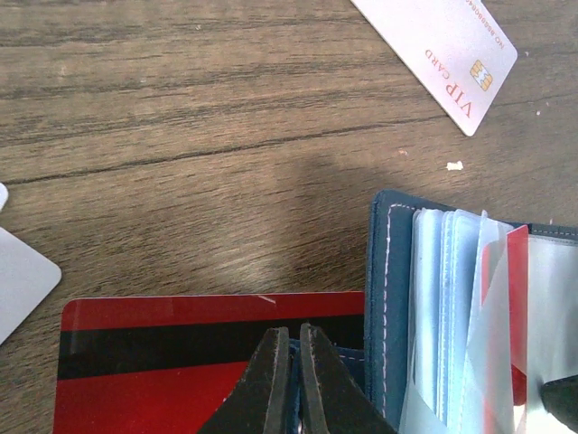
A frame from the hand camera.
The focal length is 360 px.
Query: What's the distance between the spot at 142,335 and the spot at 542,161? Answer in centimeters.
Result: It comes to 17.4 centimeters.
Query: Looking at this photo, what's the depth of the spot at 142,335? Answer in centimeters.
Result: The spot at 142,335 sits about 8.7 centimeters away.
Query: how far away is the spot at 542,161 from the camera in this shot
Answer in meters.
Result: Approximately 0.158 meters.
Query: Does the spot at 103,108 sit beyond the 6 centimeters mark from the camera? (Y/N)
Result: Y
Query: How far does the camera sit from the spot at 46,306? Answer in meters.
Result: 0.080 meters.
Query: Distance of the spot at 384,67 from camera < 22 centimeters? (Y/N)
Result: Y
